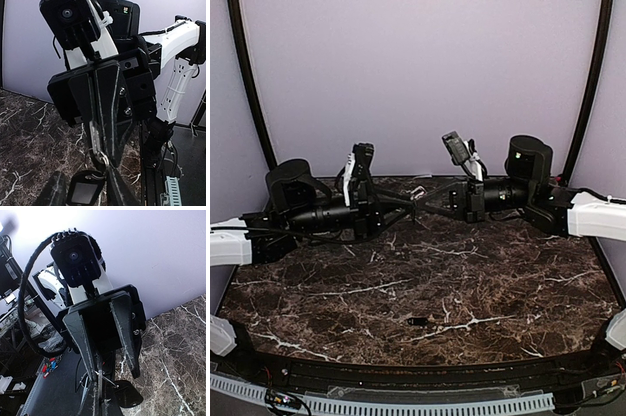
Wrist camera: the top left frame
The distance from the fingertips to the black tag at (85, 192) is 12 mm.
